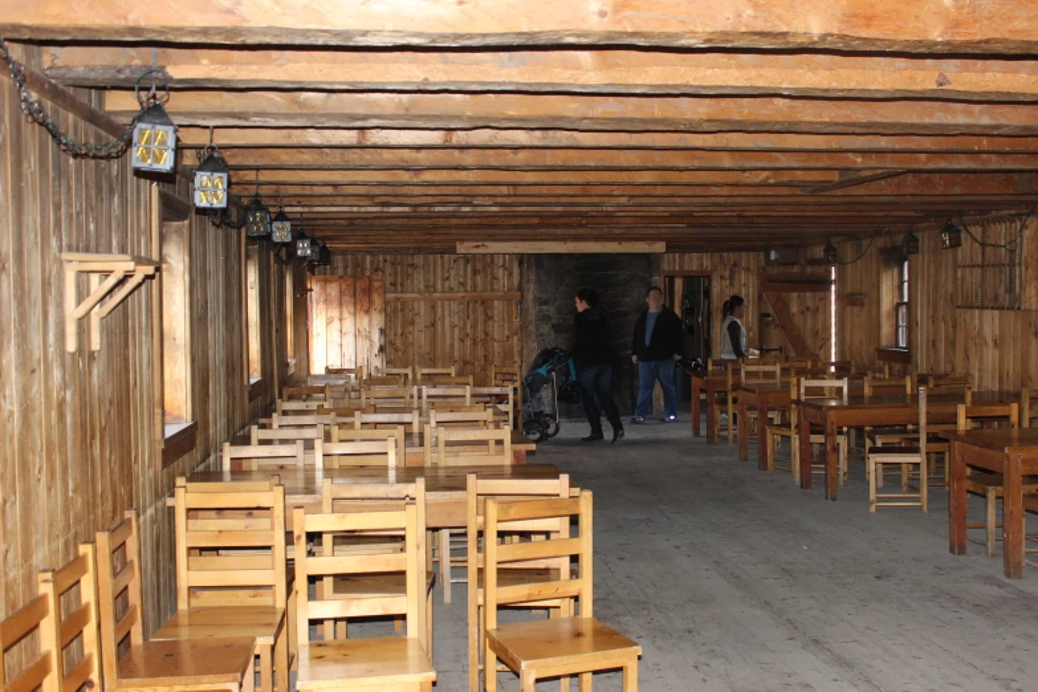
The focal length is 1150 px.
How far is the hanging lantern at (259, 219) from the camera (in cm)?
707.4
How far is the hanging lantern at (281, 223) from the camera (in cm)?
795.7
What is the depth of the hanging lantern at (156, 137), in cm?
435.2
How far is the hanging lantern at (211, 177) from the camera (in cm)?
530.9
